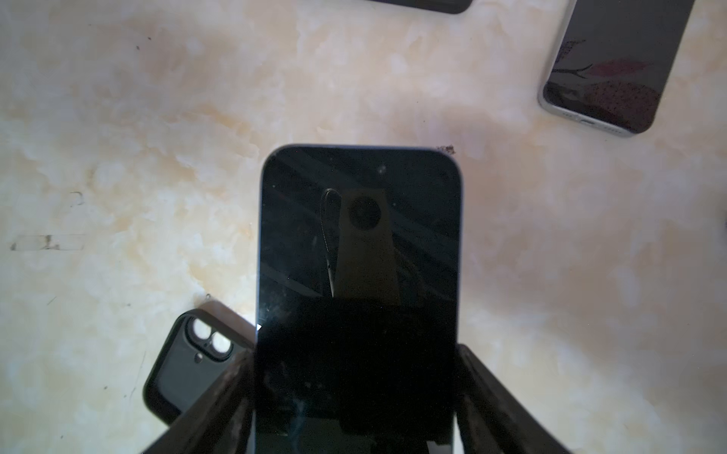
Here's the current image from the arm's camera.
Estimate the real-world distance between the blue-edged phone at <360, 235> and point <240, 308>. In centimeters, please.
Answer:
14.5 cm.
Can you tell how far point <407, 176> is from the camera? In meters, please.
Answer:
0.088 m.
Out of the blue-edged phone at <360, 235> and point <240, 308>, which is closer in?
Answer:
The blue-edged phone at <360, 235>.
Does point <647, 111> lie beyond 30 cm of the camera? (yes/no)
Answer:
No.
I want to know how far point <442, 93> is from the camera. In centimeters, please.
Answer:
18.9 cm.
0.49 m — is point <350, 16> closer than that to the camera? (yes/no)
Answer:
Yes.
